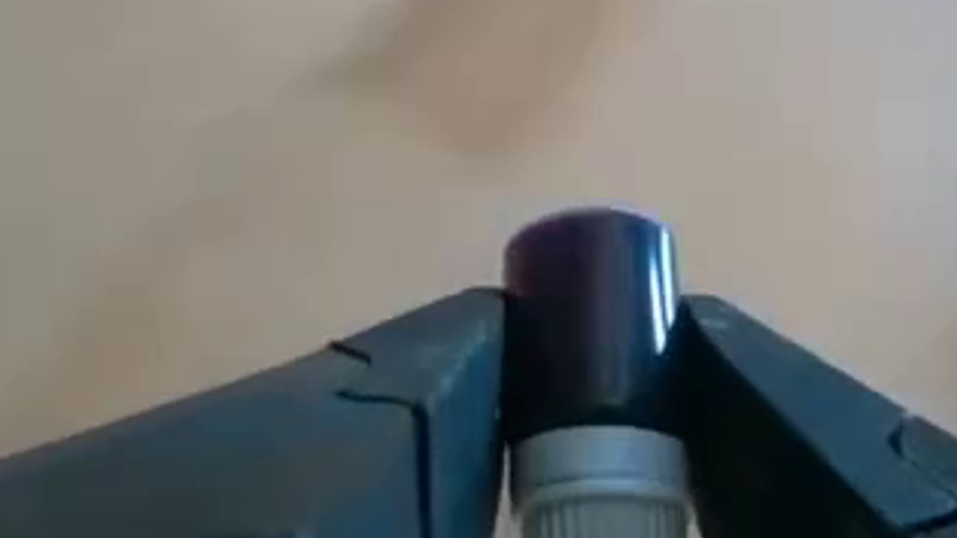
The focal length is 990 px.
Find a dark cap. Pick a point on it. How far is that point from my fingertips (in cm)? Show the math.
Where the fingertips would meet: at (602, 330), depth: about 10.9 cm
Dark cap: at (587, 308), depth: about 9.2 cm
Forward = object depth - fingertip depth = 9.2 - 10.9 = -1.7 cm
Right of the fingertips: about -0.3 cm
Down from the fingertips: about -0.5 cm
Straight-line distance = sqrt(forward^2 + right^2 + down^2) = sqrt((-1.7)^2 + (-0.3)^2 + (-0.5)^2) = 1.8 cm
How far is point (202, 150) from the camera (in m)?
0.136
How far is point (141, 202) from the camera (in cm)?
13.1
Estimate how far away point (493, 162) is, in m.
0.144
